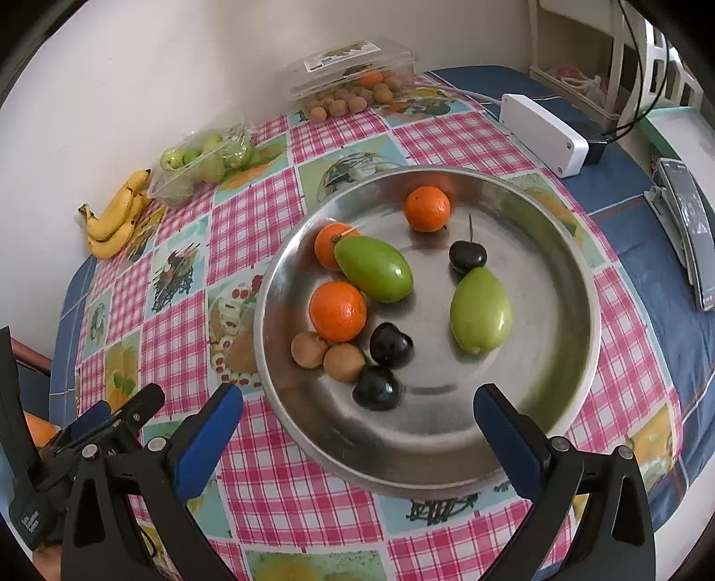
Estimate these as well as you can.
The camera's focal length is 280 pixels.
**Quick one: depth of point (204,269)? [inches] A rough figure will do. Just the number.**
11

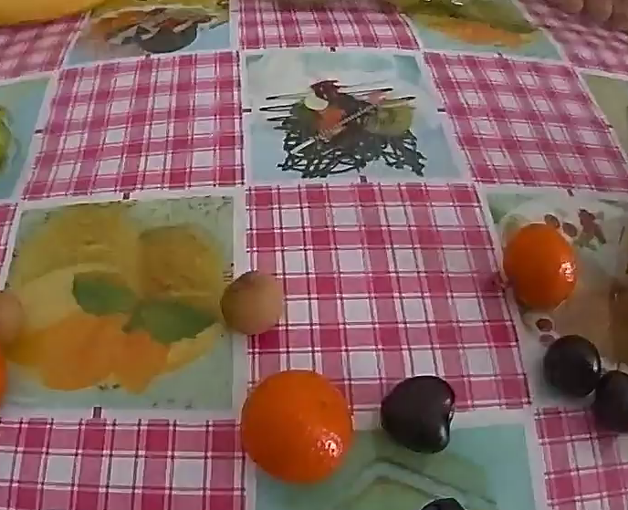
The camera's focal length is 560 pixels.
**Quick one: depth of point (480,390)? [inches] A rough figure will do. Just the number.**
9

